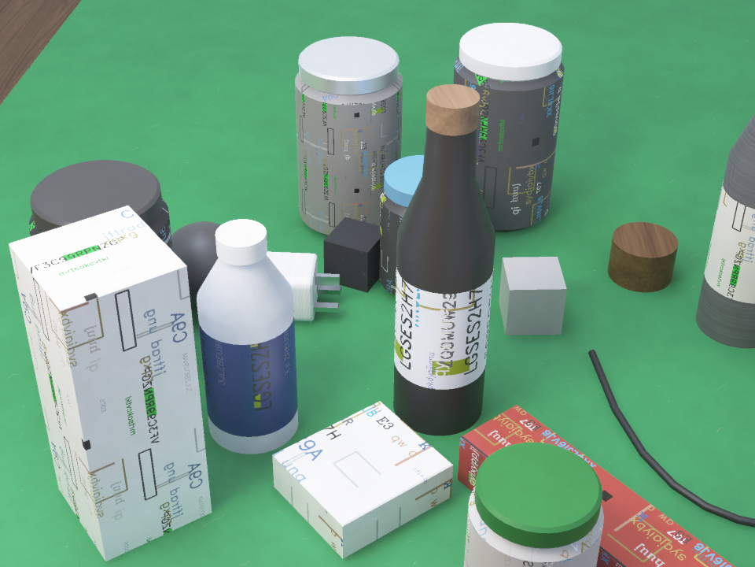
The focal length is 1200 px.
For the log: distance between the block at (532, 295) and the jar at (346, 128), in centimetres?
=> 19.1
Less than 200 centimeters from the camera: is that where the block at (532, 295) is?
=> Yes.
What distance is the spot at (143, 60) from the camera at, in centimetres?
=> 124.2
Does the jar at (346, 128) appear deeper in the image than the spot at (608, 506)?
=> Yes.
Tell me the distance between the spot at (533, 135) and the spot at (143, 60). Use centimetres.
=> 49.2
